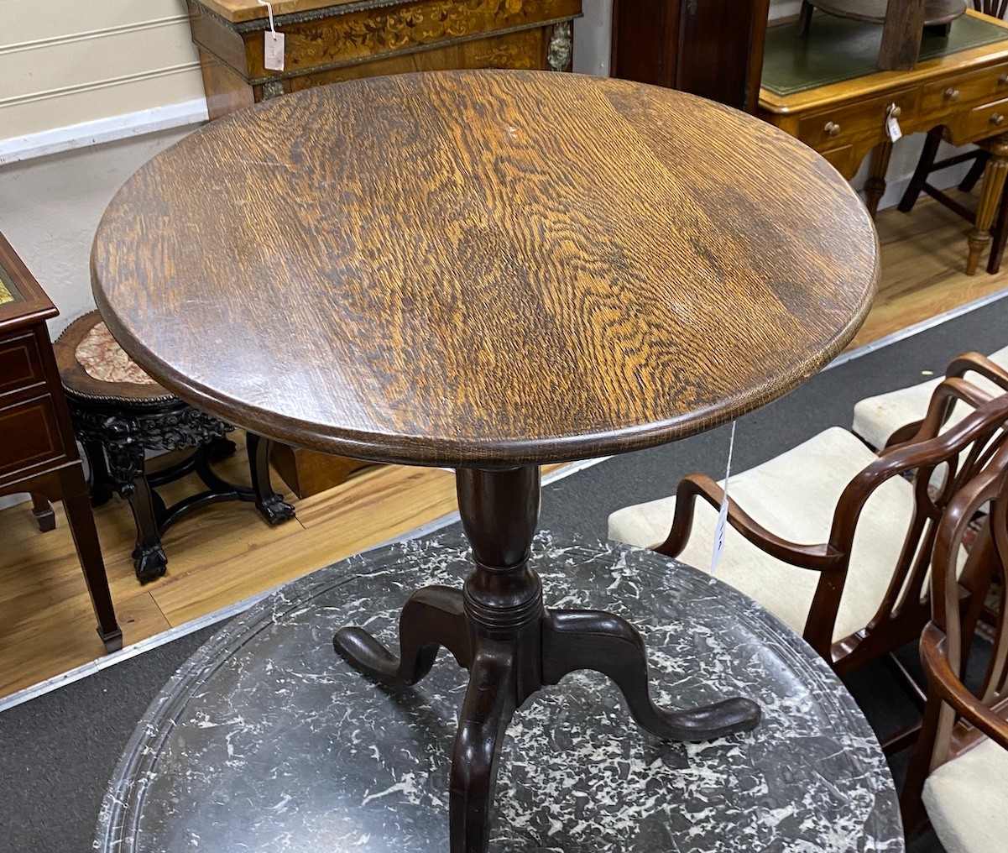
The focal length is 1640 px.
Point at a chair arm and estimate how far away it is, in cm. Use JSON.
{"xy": [739, 525], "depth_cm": 219.2}
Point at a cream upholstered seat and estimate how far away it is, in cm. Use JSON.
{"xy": [796, 520], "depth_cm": 246.9}
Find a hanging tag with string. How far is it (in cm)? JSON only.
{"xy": [723, 511], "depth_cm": 204.4}
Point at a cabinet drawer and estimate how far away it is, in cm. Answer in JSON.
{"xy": [856, 120], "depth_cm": 345.2}
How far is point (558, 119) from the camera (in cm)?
202.0
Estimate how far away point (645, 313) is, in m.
1.671
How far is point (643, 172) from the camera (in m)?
1.894
